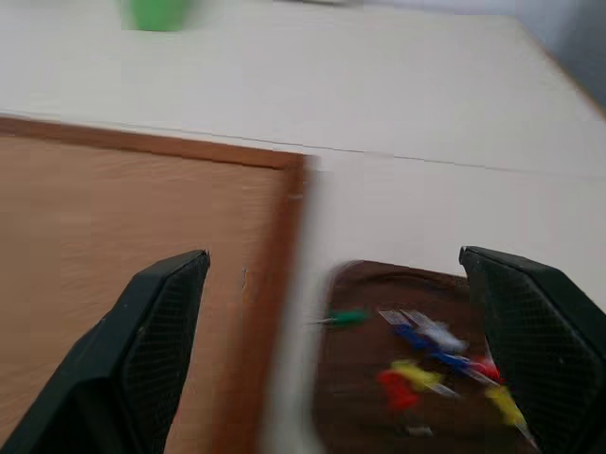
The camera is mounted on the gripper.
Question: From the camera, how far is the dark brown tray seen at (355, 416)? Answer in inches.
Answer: ~5.0 inches

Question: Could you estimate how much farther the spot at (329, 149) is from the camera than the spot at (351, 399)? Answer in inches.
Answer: ~4.8 inches

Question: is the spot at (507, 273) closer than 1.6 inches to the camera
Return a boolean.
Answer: false

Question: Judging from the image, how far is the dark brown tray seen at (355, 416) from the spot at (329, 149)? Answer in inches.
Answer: ~6.7 inches

